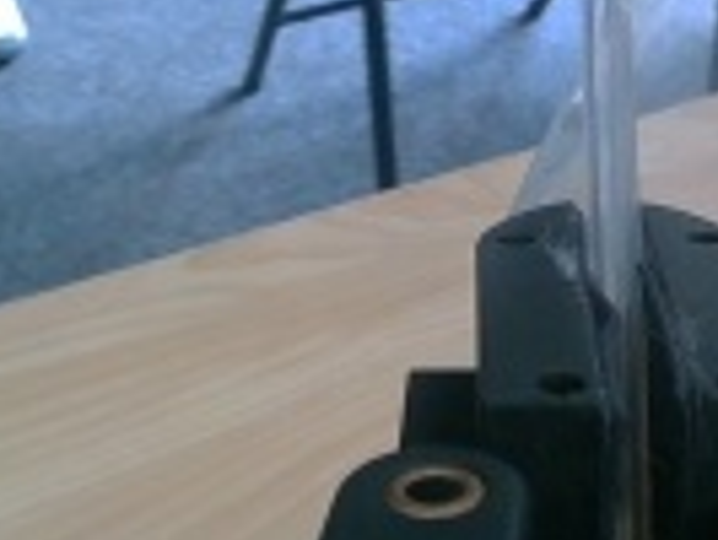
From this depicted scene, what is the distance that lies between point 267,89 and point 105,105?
19.5 cm

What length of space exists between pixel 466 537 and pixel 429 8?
1595mm

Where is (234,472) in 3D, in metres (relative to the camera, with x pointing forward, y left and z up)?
(0.400, 0.040, -0.068)

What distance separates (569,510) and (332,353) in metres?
0.354

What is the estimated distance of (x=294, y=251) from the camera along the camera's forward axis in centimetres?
46.9

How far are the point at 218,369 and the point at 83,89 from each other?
112.5 centimetres

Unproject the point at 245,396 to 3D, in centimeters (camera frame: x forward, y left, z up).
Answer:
(42.1, 3.9, -4.5)

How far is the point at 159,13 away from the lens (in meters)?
1.593

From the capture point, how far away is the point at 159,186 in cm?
136.8

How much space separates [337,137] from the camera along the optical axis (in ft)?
4.675

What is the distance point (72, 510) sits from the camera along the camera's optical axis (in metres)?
0.390

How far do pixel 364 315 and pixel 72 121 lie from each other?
42.20 inches

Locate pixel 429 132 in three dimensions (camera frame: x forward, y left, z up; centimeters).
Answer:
(144.1, -9.0, 16.9)

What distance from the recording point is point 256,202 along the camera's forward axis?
1.349 m

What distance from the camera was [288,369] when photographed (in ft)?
1.409

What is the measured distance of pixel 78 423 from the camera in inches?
16.27

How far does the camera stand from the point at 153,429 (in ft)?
1.350
